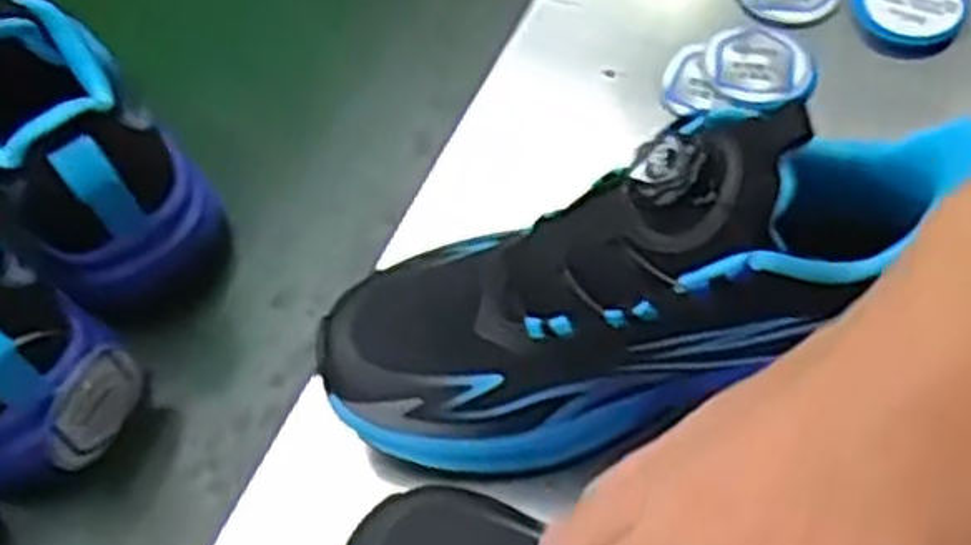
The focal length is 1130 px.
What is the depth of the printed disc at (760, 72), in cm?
52.1
